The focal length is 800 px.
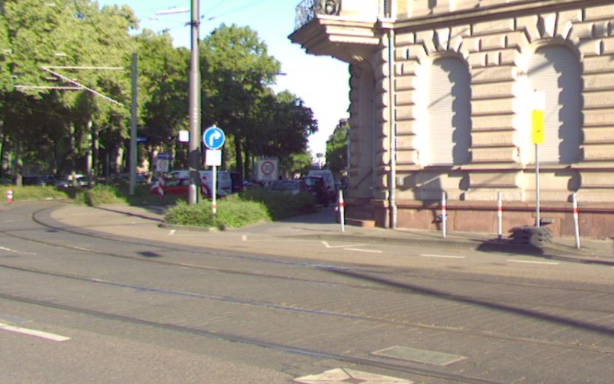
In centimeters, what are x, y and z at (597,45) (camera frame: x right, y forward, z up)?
(598, 1562, 295)

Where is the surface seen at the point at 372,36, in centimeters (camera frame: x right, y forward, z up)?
(169, 1994, 381)

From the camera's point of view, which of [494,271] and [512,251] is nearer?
[494,271]

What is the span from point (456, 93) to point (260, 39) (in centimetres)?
6460

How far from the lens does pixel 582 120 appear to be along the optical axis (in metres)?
15.9

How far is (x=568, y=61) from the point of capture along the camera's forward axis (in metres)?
16.4

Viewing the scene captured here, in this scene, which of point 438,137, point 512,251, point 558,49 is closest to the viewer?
point 512,251

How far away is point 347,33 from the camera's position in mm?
19742

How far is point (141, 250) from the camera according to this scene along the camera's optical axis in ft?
47.4

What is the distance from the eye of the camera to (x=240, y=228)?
20166 millimetres

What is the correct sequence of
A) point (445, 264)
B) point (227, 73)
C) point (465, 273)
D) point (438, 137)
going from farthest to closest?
point (227, 73)
point (438, 137)
point (445, 264)
point (465, 273)

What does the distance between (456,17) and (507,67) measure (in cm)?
190

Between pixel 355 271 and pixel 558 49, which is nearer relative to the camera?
pixel 355 271

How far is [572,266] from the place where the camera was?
10753 millimetres

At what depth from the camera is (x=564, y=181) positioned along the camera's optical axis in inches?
643

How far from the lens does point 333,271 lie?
35.6 ft

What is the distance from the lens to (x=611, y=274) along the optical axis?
32.1 ft

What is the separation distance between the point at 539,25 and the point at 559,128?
7.26 ft

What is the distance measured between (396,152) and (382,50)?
8.16 ft

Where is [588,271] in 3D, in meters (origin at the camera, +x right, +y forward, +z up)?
(3.71, 10.11, -1.04)

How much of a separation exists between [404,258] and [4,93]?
5132 cm

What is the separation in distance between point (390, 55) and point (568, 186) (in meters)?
5.72

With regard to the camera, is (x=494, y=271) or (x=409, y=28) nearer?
(x=494, y=271)
